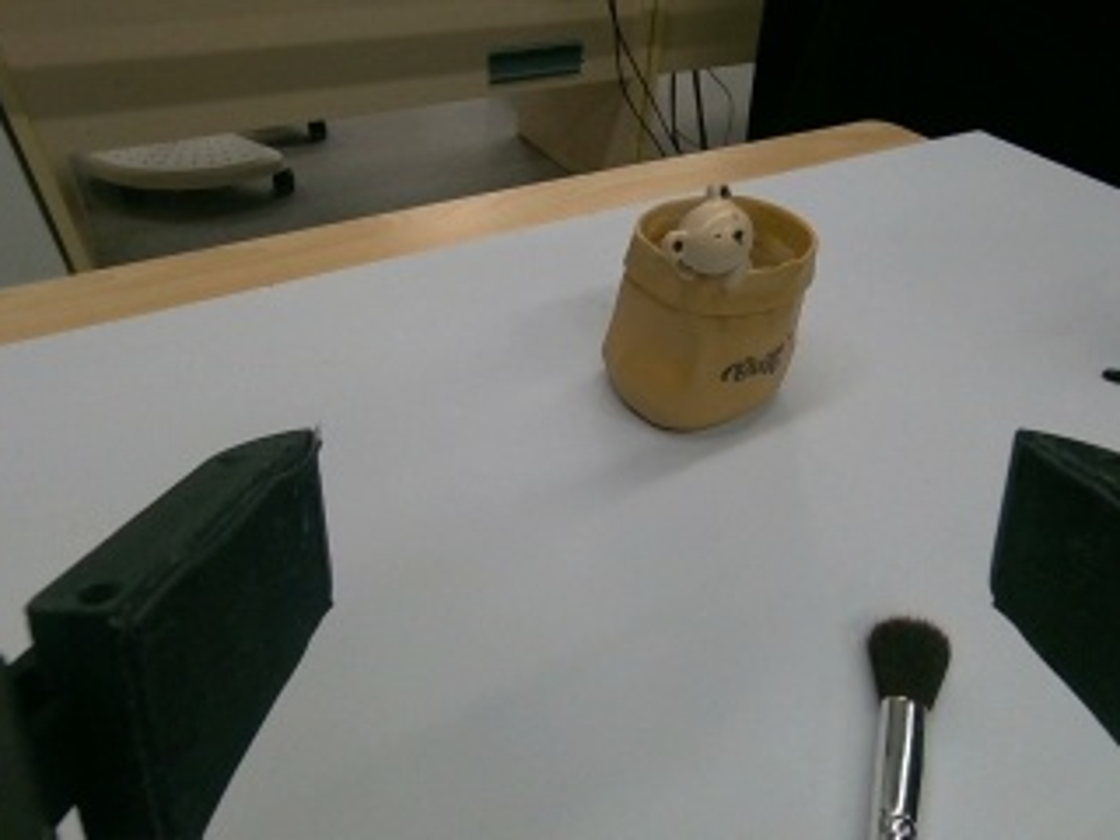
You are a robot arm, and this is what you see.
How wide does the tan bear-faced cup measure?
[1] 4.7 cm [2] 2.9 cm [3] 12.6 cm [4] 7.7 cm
4
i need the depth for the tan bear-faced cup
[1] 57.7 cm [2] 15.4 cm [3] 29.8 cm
3
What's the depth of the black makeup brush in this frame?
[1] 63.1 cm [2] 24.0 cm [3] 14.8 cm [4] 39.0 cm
2
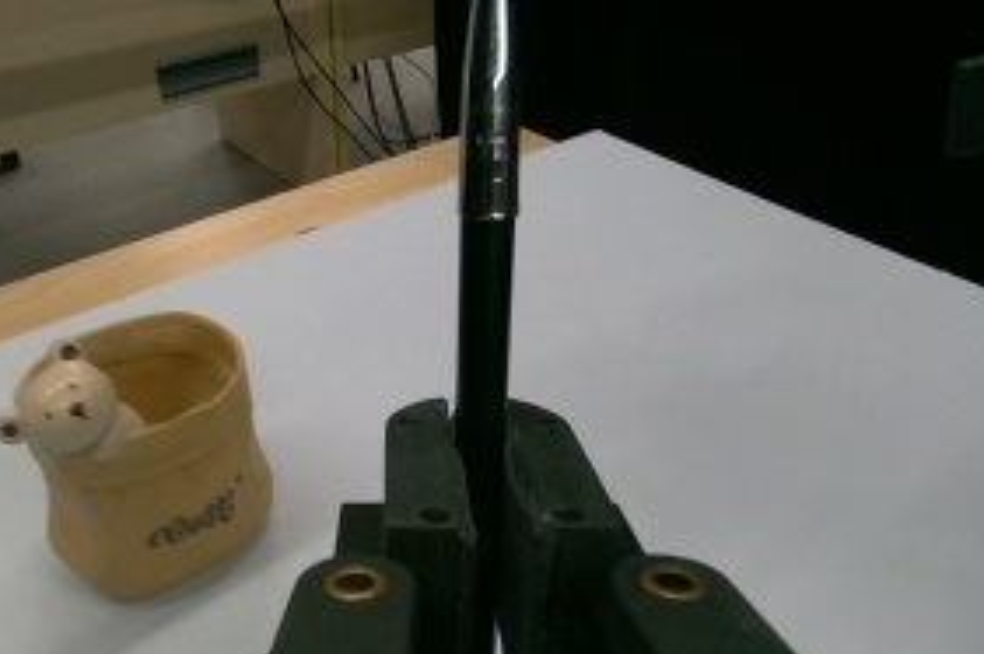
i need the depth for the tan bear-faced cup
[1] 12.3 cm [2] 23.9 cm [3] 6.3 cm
2
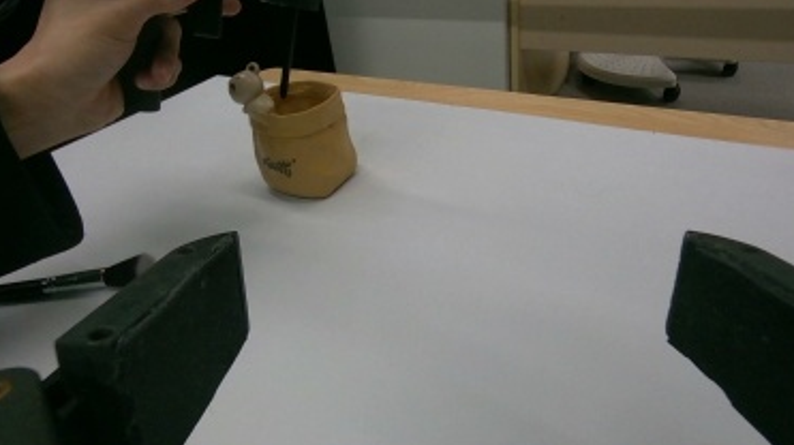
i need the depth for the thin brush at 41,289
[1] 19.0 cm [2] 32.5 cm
2
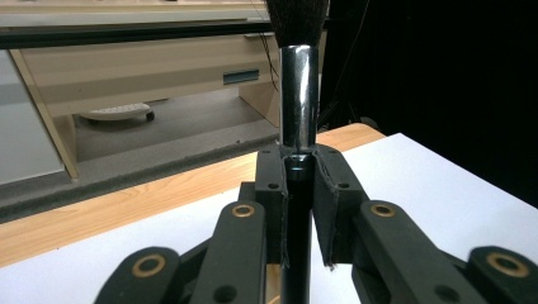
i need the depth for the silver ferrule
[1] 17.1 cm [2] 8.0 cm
2
